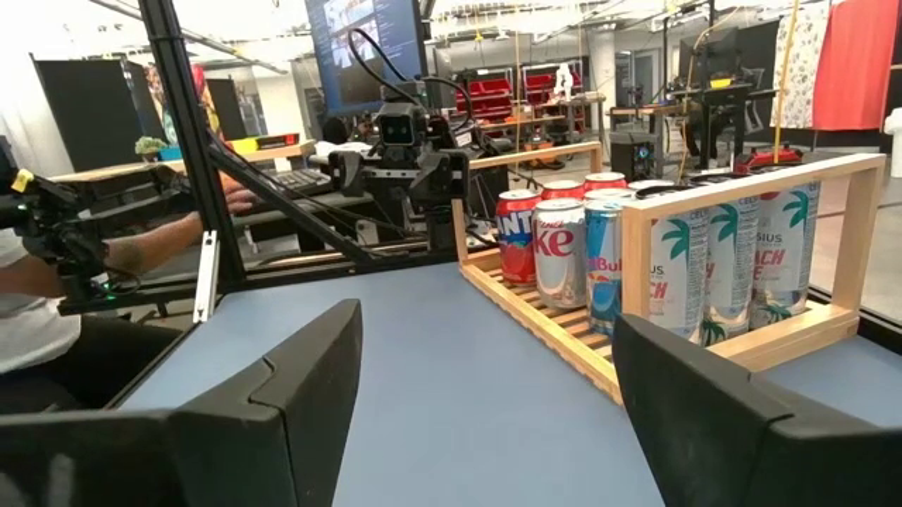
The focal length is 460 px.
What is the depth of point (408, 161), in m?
0.594
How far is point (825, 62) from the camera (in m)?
4.997
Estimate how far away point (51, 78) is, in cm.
288.2
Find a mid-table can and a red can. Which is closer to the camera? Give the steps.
Mid-table can: pixel (787, 223), depth ≈ 39.1 cm
Red can: pixel (561, 189), depth ≈ 55.8 cm
Depths: 39.1 < 55.8
Closer: mid-table can
